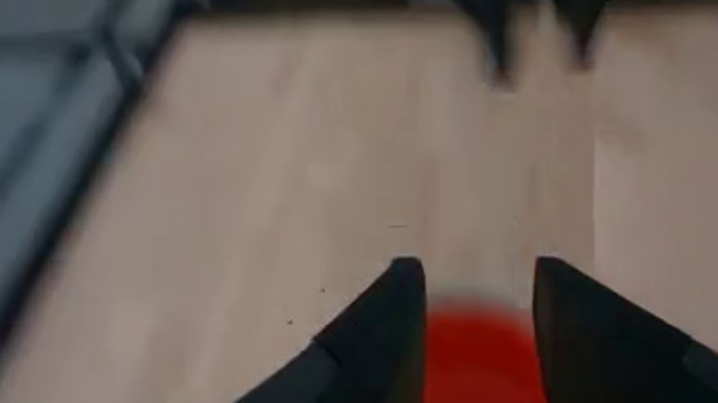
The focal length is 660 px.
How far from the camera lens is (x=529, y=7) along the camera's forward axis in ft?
2.182

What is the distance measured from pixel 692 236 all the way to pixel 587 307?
44.9 centimetres

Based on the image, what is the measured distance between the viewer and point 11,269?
0.597 metres

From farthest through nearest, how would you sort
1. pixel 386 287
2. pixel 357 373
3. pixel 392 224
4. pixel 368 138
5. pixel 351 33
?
pixel 351 33 → pixel 368 138 → pixel 392 224 → pixel 386 287 → pixel 357 373

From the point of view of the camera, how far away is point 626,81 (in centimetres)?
57.8

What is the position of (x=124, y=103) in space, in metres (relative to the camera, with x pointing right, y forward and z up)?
(-0.246, 0.713, 0.104)

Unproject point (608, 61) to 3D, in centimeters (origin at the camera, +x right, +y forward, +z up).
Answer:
(23.7, 59.6, 13.4)

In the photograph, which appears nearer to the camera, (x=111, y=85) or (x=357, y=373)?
(x=357, y=373)

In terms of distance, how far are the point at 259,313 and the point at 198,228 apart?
113 millimetres

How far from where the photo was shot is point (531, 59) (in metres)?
0.623

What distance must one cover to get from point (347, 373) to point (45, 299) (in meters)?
0.593

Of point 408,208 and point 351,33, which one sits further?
point 351,33

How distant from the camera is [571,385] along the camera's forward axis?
0.085 metres

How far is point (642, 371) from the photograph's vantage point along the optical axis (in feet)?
0.217

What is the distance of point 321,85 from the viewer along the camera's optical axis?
0.671 metres

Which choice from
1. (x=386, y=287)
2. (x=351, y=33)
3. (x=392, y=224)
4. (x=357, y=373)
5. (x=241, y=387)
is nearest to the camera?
(x=357, y=373)

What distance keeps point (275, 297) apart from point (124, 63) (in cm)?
34.1

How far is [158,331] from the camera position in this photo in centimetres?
54.6

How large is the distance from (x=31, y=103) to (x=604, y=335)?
218.7 centimetres

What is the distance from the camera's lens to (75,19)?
7.317 feet

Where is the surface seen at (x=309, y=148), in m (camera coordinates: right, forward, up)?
(-0.045, 0.623, 0.051)

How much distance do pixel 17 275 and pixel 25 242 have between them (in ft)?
0.111

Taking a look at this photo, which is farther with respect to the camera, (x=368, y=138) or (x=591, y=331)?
(x=368, y=138)
